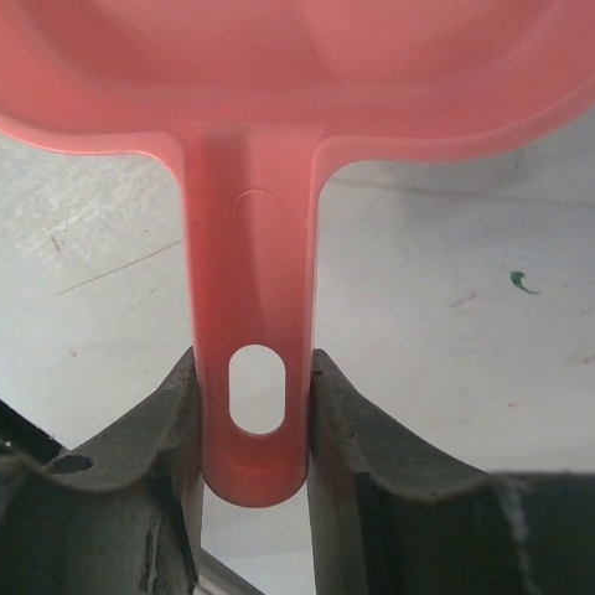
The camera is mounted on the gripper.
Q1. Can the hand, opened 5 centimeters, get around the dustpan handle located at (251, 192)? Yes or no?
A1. yes

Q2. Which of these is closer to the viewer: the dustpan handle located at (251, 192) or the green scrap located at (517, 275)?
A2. dustpan handle

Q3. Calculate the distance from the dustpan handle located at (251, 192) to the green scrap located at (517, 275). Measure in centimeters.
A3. 11

